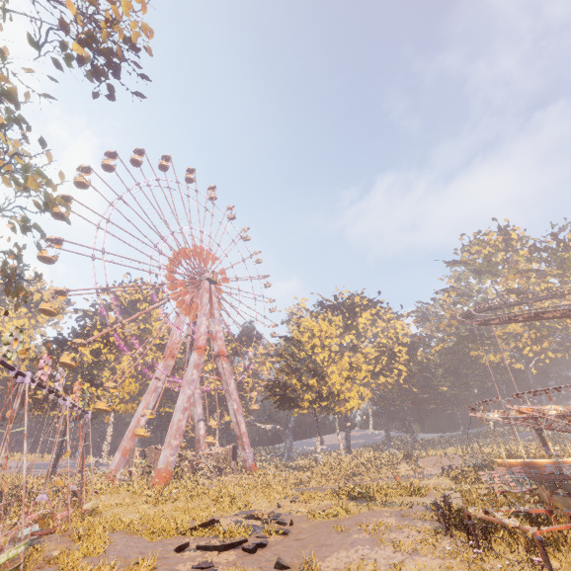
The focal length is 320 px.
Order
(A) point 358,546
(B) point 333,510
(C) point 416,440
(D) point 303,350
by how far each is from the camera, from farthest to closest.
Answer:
(C) point 416,440
(D) point 303,350
(B) point 333,510
(A) point 358,546

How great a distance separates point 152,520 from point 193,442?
4664 cm

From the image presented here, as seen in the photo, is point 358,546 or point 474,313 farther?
point 474,313

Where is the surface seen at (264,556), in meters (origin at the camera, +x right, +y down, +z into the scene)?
(-0.72, 8.99, 10.30)

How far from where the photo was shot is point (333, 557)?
9.79 meters

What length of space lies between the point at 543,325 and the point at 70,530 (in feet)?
230

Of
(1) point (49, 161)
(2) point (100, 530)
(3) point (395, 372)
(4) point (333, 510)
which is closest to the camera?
(2) point (100, 530)

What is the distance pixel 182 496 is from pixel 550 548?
20.8 m

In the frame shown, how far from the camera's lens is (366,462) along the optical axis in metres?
43.0

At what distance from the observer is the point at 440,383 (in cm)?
6987

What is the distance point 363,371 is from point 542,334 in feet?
127

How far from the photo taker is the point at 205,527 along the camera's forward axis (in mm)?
13501

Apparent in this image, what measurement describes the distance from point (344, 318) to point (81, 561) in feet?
173

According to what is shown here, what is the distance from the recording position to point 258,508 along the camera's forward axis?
19.2 meters

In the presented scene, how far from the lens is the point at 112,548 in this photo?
469 inches

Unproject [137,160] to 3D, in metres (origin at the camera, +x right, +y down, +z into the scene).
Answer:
(-21.35, -17.86, 44.97)

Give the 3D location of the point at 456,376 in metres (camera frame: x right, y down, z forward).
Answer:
(37.10, 20.07, 69.98)

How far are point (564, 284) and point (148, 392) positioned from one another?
239ft

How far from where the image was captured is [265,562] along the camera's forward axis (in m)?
9.73

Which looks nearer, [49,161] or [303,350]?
[49,161]

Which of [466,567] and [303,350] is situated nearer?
[466,567]

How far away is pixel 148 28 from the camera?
15.0 m

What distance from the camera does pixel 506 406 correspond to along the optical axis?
10498mm
